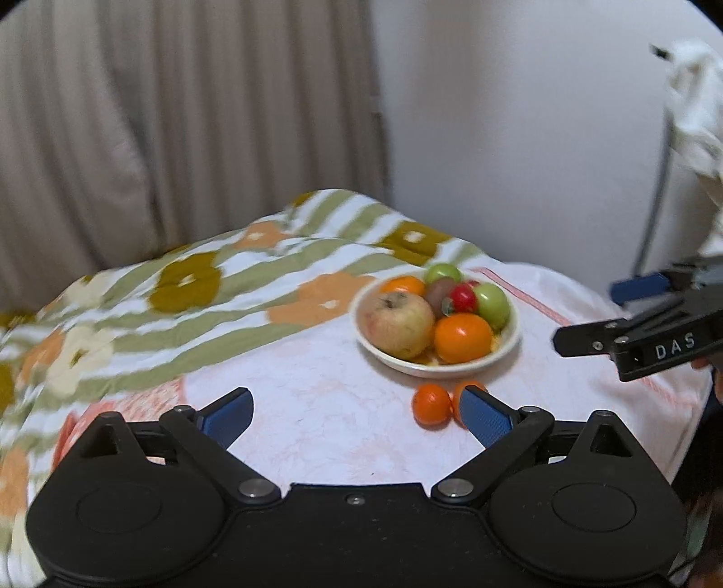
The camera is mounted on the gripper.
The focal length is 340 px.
Operator: Can you tell how far pixel <277, 211> is from the camera?
Robot: 1353 mm
Operator: How far is pixel <100, 168> from me, looking through this camera?
Robot: 804 mm
Operator: Give me the range from the camera to pixel <472, 160>.
Robot: 987 mm
Operator: what depth is pixel <197, 149> at
Robot: 1054 mm
Operator: Guess how far pixel <143, 230> is from the lens.
Robot: 981 mm
